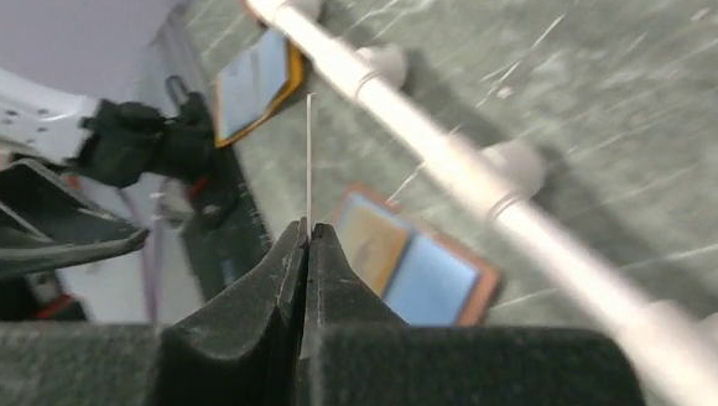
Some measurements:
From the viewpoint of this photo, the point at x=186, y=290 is 62.0 centimetres away.
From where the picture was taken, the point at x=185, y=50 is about 73.9 centimetres away.
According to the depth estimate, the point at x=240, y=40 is 64.5 centimetres from the camera.
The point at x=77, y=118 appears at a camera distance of 50.5 centimetres.
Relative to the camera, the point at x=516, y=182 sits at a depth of 32.1 centimetres.
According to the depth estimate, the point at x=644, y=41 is 32.4 centimetres from the camera.
